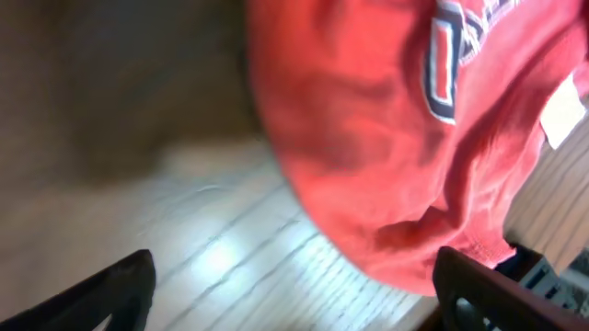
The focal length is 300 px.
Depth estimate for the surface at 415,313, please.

about 188 mm

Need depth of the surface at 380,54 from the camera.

about 144 mm

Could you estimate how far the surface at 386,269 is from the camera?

about 168 mm

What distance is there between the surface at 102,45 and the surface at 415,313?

about 220 mm

